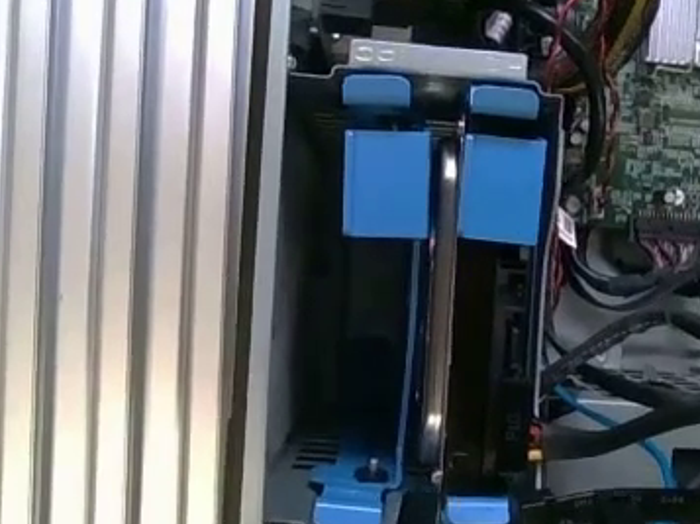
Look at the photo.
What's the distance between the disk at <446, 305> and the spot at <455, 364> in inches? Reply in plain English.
Estimated: 0.6 in.

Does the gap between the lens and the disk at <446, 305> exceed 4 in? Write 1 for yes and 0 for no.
1

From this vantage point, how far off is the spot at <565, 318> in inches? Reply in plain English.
Around 13.0 in.

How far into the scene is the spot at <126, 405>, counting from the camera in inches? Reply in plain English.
Somewhere near 13.5 in.

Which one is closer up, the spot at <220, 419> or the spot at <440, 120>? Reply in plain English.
The spot at <440, 120> is nearer the lens.

